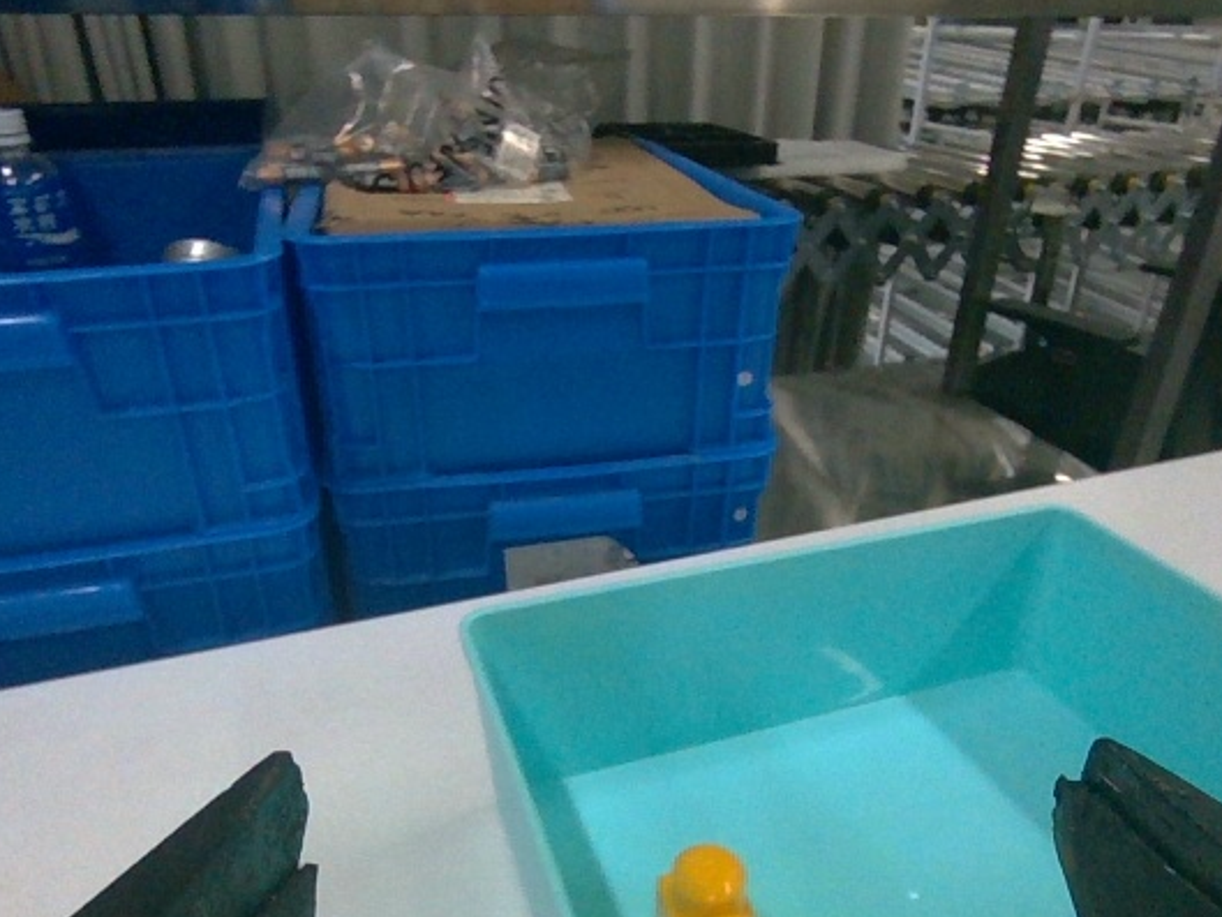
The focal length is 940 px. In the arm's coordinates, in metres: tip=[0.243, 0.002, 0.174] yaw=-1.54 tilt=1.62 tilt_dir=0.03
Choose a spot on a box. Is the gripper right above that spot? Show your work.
Box: at (775, 585)
Where the gripper would land: below the image
Offset right in the image ≈ 0.067 m
Offset up in the image ≈ 0.300 m
Image right, in the arm's axes = (cos(yaw), sin(yaw)) = (cos(-1.54), sin(-1.54)) = (0.031, -1.000)
Image up, in the arm's axes = (-sin(yaw), cos(yaw)) = (1.000, 0.031)
Move = offset right × image right + offset up × image up = 0.067 × (0.031, -1.000) + 0.300 × (1.000, 0.031) = (0.302, -0.058) m
Goal = tip + move = (0.243, 0.002) + (0.302, -0.058) = (0.545, -0.056) m
Length of the move = √(0.302² + (-0.058)²) = 0.308 m
Lined up (within 0.02 m)? 0.308 ≥ 0.02, so no
